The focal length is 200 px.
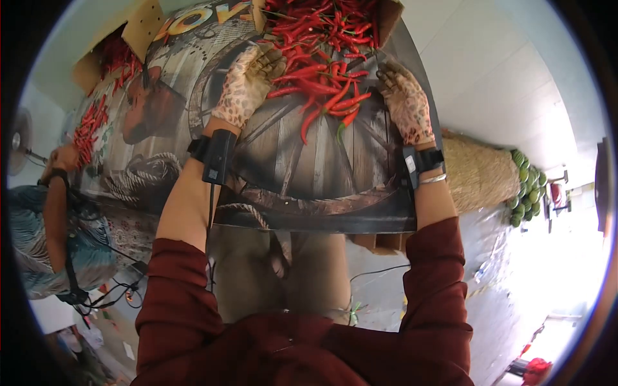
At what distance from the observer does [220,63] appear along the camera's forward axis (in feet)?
1.072

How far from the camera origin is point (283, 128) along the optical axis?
318mm

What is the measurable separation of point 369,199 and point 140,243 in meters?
0.618

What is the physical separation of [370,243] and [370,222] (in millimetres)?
555

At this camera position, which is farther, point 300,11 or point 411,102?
point 300,11

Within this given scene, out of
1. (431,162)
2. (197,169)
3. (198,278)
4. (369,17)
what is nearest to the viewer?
(198,278)

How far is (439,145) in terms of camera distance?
35.1 cm

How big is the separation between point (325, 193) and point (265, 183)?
0.095 meters

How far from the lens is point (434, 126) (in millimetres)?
351

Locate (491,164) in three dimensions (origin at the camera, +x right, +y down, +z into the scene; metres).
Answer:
(1.302, -0.172, 0.962)

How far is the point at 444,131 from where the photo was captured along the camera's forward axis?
118.0 cm

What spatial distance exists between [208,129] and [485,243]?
190.4 centimetres

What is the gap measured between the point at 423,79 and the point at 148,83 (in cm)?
66.6

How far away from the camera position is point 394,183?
1.064 feet

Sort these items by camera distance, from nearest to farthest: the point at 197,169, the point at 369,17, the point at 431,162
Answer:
the point at 197,169
the point at 431,162
the point at 369,17

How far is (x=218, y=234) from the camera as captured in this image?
0.453m

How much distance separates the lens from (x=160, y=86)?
0.304 meters

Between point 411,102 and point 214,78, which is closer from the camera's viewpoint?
point 411,102

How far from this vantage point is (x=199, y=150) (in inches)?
9.66

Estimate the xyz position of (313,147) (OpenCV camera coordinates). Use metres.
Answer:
(0.005, -0.067, 0.319)

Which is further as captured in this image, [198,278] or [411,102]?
[411,102]

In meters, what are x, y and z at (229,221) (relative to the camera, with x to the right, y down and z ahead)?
(-0.129, 0.053, 0.293)

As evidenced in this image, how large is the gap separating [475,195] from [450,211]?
1.114m
